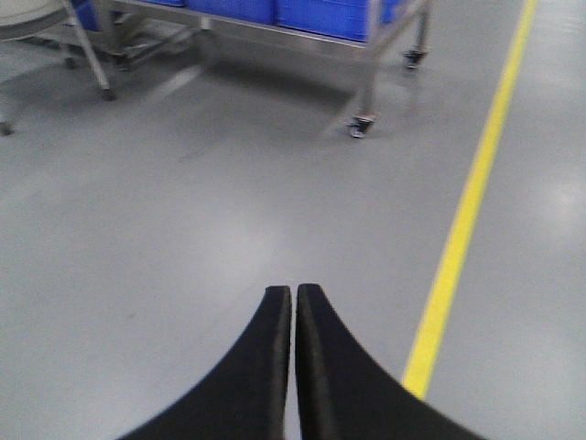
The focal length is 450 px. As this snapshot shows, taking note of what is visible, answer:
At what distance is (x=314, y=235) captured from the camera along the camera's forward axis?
1.51 metres

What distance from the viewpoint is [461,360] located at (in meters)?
1.17

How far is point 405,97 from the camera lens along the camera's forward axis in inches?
86.24

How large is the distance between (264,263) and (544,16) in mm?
2661

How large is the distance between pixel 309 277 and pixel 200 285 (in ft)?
1.07

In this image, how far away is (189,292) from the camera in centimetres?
134.5

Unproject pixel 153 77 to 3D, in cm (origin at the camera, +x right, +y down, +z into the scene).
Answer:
(-73.9, -67.7, 241.6)

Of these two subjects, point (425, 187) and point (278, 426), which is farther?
point (425, 187)

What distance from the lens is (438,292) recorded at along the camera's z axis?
4.348 ft

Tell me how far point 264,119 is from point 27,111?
113.8 centimetres

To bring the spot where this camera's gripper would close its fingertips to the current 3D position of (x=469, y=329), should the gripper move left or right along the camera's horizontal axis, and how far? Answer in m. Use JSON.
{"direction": "right", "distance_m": 0.476}

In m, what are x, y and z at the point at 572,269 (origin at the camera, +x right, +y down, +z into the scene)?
(0.845, 0.193, 1.382)

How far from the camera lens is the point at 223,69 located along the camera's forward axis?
8.109ft

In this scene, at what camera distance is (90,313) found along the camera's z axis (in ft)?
4.27

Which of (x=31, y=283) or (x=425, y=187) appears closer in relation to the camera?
(x=31, y=283)

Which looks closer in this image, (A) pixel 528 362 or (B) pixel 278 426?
(B) pixel 278 426

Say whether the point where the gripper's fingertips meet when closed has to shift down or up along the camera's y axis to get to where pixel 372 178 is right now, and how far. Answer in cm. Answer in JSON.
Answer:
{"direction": "up", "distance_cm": 13.2}

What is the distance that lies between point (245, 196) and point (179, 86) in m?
0.97

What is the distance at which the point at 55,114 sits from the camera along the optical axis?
2.15 metres

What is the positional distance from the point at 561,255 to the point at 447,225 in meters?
0.35

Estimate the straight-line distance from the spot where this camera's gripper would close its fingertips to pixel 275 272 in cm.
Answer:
128.6

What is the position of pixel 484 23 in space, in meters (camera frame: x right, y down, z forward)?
(1.197, -1.134, 2.854)

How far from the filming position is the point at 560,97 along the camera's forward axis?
215.2 cm

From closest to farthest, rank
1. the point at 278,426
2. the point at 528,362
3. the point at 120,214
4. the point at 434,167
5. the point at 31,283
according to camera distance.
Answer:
the point at 278,426
the point at 528,362
the point at 31,283
the point at 120,214
the point at 434,167

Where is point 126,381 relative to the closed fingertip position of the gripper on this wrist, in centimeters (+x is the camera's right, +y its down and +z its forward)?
(-41.5, 41.3, 102.3)

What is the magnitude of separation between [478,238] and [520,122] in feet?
2.62

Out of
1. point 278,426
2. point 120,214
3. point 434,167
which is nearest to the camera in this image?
point 278,426
